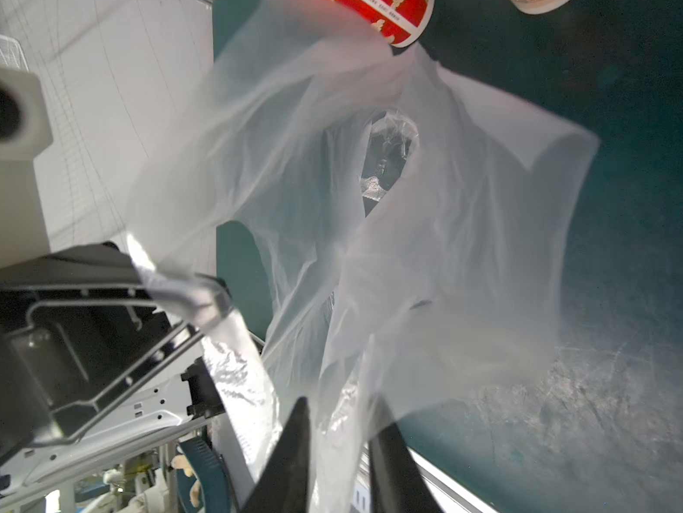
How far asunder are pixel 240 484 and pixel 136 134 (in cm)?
80.8

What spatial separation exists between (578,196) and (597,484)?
197mm

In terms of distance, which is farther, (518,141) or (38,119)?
(518,141)

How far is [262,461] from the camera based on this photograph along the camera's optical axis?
127 mm

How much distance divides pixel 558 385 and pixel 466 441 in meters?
0.103

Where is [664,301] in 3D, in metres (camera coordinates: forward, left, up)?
(0.193, -0.205, -0.027)

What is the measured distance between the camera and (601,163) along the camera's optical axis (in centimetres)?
20.9

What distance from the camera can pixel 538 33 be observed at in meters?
0.230

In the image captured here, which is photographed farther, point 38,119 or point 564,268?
point 564,268

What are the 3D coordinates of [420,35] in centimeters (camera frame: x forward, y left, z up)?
(30.0, -8.1, 21.3)

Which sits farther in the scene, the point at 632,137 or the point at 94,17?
the point at 94,17

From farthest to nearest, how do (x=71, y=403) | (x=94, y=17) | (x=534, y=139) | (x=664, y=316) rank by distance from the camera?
(x=94, y=17), (x=534, y=139), (x=664, y=316), (x=71, y=403)

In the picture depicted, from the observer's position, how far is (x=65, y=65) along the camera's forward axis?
1.816 feet

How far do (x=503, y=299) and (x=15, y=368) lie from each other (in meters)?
0.300

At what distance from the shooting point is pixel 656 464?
0.200 meters

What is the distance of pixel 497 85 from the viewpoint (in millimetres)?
253

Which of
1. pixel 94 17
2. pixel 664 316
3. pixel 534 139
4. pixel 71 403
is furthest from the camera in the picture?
pixel 94 17

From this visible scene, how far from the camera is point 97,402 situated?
0.113 metres

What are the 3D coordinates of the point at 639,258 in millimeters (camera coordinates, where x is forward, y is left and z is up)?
(199, -196, -1)

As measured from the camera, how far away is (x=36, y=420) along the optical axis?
108mm

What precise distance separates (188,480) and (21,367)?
0.932m

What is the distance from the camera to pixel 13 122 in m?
0.106

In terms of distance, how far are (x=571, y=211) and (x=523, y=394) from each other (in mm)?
144
